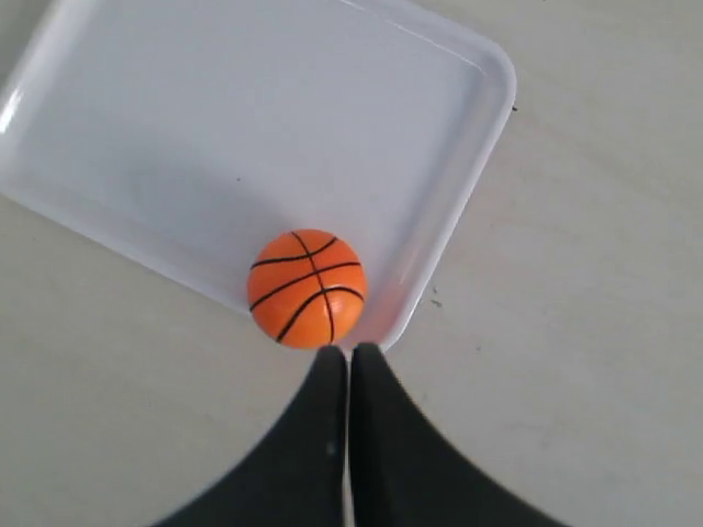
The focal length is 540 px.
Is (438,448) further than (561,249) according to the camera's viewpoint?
No

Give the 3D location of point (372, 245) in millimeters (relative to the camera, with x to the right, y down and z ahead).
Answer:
(13, 3, 311)

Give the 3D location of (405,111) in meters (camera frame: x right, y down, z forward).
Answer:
(0.033, -0.076, 0.318)

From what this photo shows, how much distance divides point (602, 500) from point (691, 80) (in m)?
0.246

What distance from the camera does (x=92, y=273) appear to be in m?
0.311

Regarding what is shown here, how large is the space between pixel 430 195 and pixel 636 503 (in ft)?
0.674

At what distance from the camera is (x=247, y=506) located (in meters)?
0.062

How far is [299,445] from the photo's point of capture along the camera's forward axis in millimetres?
77

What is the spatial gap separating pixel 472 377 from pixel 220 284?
15.2 cm

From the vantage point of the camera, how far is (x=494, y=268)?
0.312 m

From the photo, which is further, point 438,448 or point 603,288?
point 603,288

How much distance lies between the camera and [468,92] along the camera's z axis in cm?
31.9

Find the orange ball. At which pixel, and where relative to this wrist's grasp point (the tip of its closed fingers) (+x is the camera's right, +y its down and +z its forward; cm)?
(305, 286), offset (-2.0, -1.1, 12.8)

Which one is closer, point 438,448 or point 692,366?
point 438,448

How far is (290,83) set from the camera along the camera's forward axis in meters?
0.320

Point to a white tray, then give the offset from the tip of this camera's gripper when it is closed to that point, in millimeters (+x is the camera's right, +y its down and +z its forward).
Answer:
(221, 132), offset (-75, -95, 198)

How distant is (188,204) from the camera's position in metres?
0.314

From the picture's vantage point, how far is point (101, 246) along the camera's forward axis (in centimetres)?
31.2

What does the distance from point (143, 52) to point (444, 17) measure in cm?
18.0
